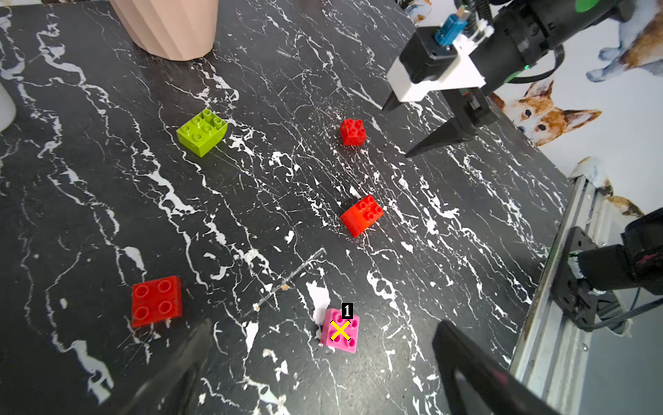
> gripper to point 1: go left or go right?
right
